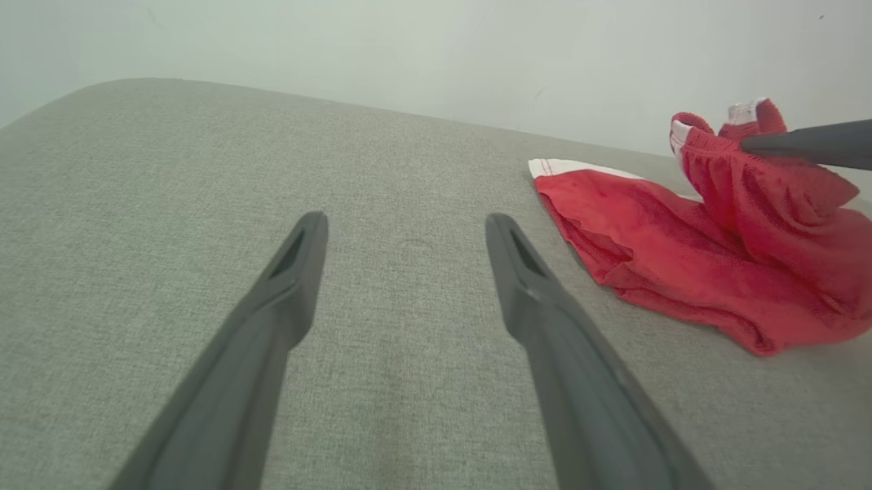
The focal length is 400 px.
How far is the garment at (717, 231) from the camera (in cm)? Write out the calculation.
Actual span ~ 16.9 cm
Edges: (676, 115), (761, 356)
Span in pixels = sqrt((761 - 676)**2 + (356 - 115)**2) = 256 px
Distance = focal length * actual span / span in pixels = 400 * 16.9 / 256 = 26.4 cm
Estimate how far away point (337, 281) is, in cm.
22.2
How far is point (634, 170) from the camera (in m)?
0.40
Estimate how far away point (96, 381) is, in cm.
16.6
